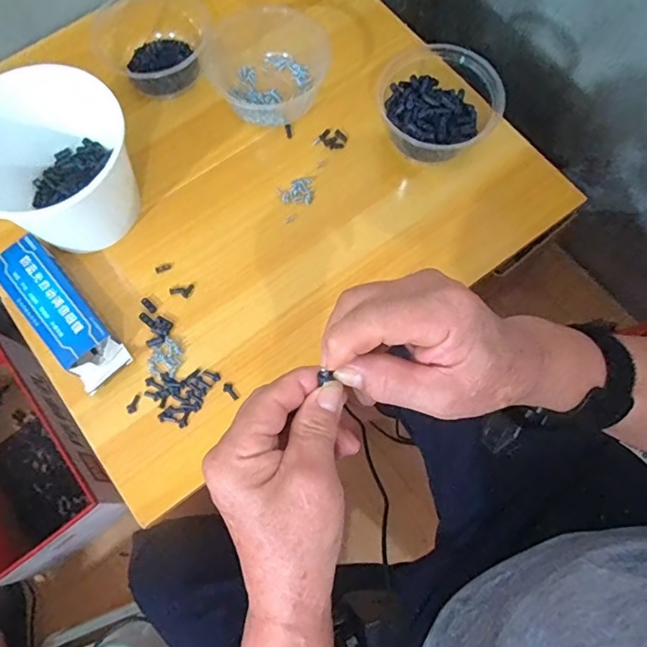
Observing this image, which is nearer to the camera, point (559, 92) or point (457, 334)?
point (457, 334)

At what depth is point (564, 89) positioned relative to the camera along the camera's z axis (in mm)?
886

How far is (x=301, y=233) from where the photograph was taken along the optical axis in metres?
0.558

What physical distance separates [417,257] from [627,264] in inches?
26.36

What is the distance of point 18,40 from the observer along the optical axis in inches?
24.63

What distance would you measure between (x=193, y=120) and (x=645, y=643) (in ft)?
2.134

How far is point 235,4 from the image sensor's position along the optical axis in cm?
67.3

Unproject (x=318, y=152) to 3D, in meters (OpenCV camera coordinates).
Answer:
(-0.006, -0.201, 0.596)

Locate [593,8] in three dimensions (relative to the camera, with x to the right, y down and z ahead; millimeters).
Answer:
(392, -457, 759)

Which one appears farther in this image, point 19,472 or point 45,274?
point 19,472

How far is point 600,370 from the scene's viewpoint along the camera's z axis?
0.950 ft

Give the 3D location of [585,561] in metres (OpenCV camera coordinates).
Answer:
(0.174, 0.159, 0.319)

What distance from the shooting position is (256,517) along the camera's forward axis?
23.0 centimetres

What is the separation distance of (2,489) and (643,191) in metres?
1.303

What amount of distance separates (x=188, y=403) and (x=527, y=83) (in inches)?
33.20

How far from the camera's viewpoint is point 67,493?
0.947m

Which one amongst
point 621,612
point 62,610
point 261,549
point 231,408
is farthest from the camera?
point 62,610

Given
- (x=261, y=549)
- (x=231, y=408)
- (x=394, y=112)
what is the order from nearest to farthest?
(x=261, y=549) → (x=231, y=408) → (x=394, y=112)

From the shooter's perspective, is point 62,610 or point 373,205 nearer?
point 373,205

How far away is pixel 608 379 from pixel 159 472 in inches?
15.54

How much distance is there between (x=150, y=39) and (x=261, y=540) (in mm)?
612

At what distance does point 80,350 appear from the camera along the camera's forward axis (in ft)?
1.591

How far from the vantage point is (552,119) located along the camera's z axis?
93.6 cm
